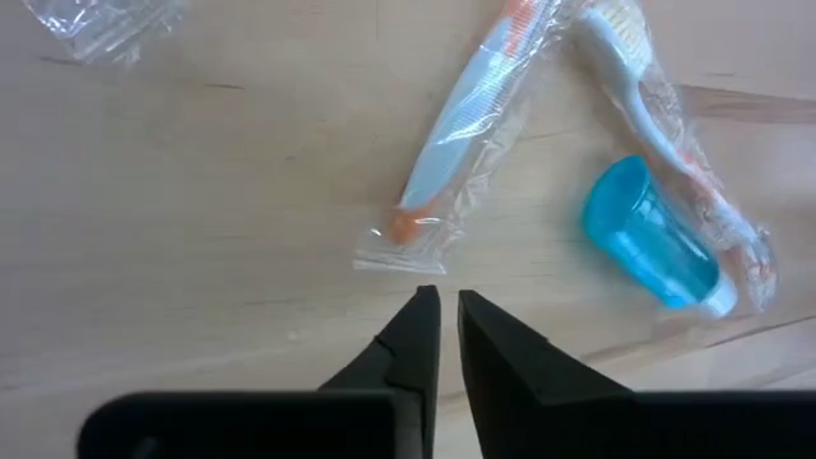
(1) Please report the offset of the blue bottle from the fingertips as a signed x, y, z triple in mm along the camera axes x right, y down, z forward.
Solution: (68, -22, 35)
